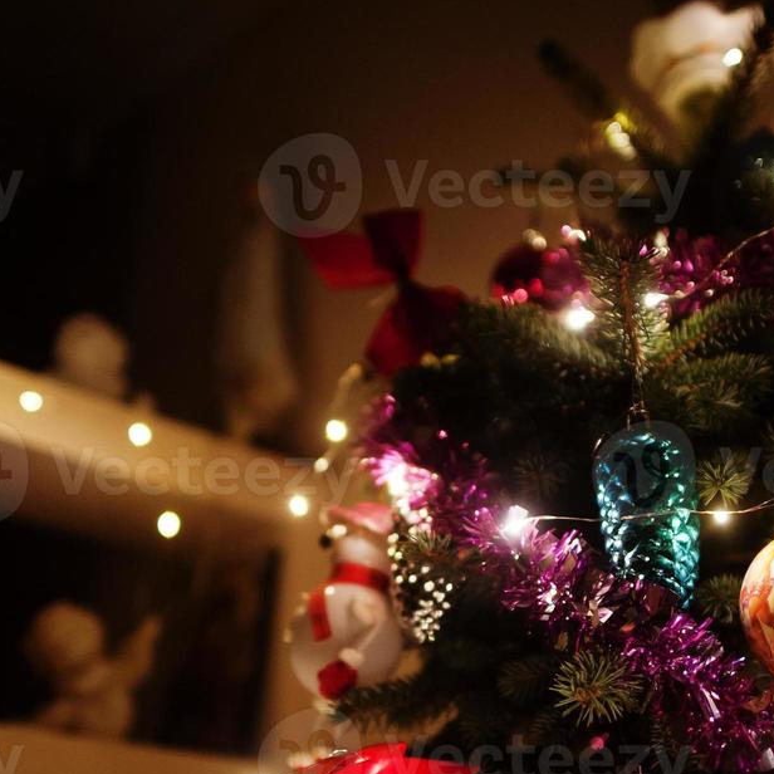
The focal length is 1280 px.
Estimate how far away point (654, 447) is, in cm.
58.8
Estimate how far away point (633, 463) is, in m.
0.59
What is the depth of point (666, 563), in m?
0.59
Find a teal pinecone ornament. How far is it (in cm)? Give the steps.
Position in the image: (650, 505)
Edges: (635, 424), (677, 596)
Size in pixels = √((677 - 635)² + (596 - 424)²) = 177 px
Real size ≈ 8.1 cm
Depth = focal length · real size / size in pixels = 1280 · 8.1 / 177 = 58.6 cm
